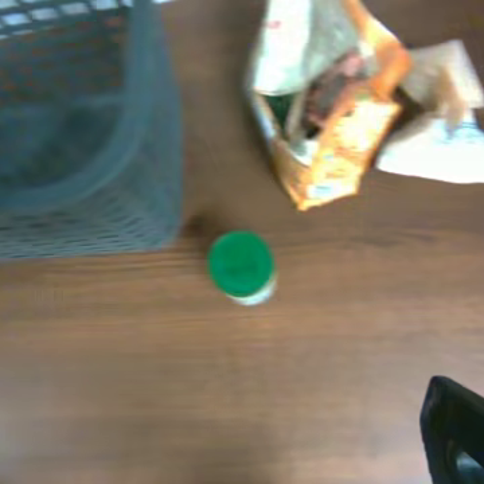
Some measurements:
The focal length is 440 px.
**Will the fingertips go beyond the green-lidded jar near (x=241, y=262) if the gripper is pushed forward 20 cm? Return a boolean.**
false

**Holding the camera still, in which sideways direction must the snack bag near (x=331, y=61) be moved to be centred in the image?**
left

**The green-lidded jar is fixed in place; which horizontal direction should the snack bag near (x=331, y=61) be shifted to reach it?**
left

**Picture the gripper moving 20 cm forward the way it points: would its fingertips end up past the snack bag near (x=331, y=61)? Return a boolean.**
false

